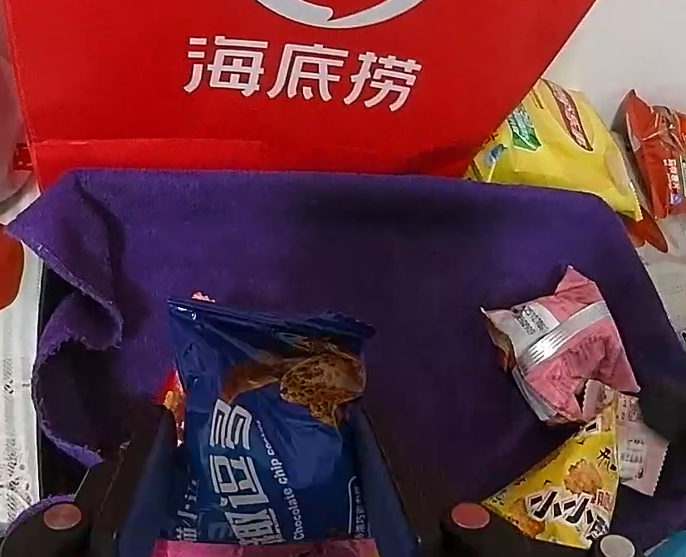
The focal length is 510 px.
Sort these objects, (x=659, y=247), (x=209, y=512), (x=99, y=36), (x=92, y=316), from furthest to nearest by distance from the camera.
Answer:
(x=659, y=247), (x=92, y=316), (x=99, y=36), (x=209, y=512)

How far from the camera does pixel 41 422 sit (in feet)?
0.435

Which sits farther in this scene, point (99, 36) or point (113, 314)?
point (113, 314)

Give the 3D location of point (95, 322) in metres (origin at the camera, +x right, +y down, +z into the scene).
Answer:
(-0.092, 0.016, 0.175)

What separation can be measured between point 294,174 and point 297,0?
87mm

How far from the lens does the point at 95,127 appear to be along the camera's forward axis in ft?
0.600

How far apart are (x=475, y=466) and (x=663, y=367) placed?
0.146 meters

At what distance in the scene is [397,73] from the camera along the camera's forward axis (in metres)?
0.200

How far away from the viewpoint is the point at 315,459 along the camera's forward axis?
103 millimetres

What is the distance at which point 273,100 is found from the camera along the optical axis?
0.197 meters

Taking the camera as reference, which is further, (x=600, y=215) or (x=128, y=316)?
(x=600, y=215)

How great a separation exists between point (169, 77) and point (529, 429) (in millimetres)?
226

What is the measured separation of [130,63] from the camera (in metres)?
0.163

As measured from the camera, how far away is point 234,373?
0.109 m

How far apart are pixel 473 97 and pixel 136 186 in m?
0.156

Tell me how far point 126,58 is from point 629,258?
306mm

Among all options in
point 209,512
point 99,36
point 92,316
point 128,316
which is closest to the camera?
point 209,512

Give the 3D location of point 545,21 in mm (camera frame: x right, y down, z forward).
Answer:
(90, -108, 186)

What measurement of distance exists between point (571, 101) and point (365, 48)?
246 millimetres

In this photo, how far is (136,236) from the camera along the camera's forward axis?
0.215 meters

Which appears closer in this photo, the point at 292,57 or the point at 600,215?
the point at 292,57

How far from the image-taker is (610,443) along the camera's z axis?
19.1 cm

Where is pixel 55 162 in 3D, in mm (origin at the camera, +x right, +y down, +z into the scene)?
(-120, -51, 188)
